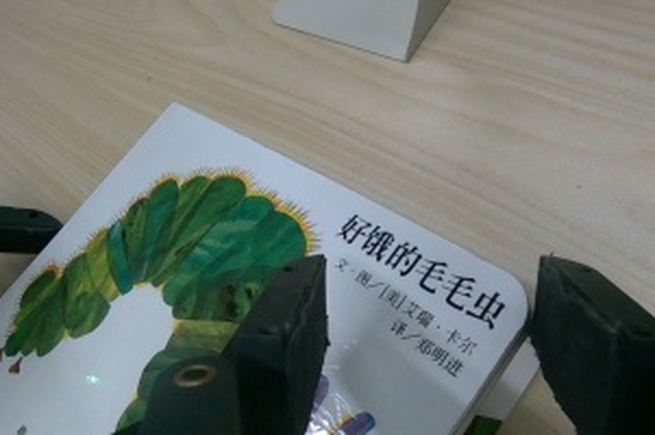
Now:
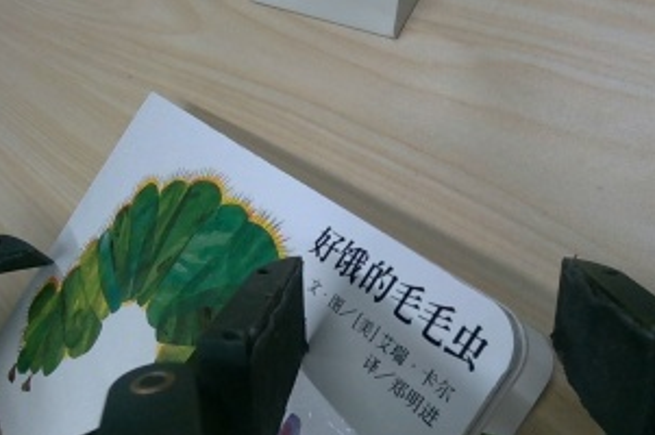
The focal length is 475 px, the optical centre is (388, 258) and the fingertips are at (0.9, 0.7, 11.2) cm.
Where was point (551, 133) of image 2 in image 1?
[538, 143]
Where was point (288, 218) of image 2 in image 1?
[315, 208]
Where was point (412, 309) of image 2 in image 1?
[436, 281]
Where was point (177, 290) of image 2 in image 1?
[197, 271]
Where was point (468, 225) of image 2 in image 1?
[469, 214]
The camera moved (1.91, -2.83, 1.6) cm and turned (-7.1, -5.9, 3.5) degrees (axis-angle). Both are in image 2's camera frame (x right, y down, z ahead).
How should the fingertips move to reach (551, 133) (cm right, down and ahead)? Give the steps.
Same point in image 1: (538, 143)
Lens distortion: small
Without the rotation = (538, 143) rotated by (7.1, 5.9, -3.5) degrees = (591, 61)
Disparity in y = 61 - 133 = -72 px
Pixels from centre = 61 - 258 = -197 px
Depth = (focal length * move down - pixels from centre * move ahead) / disparity = (475 * (-2.83) - (-197) * 1.6) / (-72) = (-1344.25 - (-315.2)) / (-72) = -1029.05 / (-72) = 14.3 cm
Right of the camera = (x - centre x) * depth / focal length = (551 - 388) * 14.3 / 475 = 4.9 cm
Down from the camera = (y - centre y) * depth / focal length = (133 - 258) * 14.3 / 475 = -3.8 cm
Offset = (right, down, depth) - fingertips = (4.9, -3.8, 14.3) - (0.9, 0.7, 11.2) = (4.0, -4.5, 3.1) cm
Is that point where the fingertips would close? no
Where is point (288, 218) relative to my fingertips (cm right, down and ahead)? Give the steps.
Same point in image 1: (315, 208)
Lens distortion: small
Without the rotation = (315, 208) rotated by (7.1, 5.9, -3.5) degrees = (359, 151)
Disparity in x = 359 - 288 = 71 px
Pixels from centre = 359 - 388 = -29 px
Depth = (focal length * move right - pixels from centre * move ahead) / disparity = (475 * 1.91 - (-29) * 1.6) / 71 = (907.25 - (-46.4)) / 71 = 953.65 / 71 = 13.4 cm
Right of the camera = (x - centre x) * depth / focal length = (288 - 388) * 13.4 / 475 = -2.8 cm
Down from the camera = (y - centre y) * depth / focal length = (218 - 258) * 13.4 / 475 = -1.1 cm
Offset = (right, down, depth) - fingertips = (-2.8, -1.1, 13.4) - (0.9, 0.7, 11.2) = (-3.7, -1.8, 2.2) cm
Is that point where the fingertips would close? no
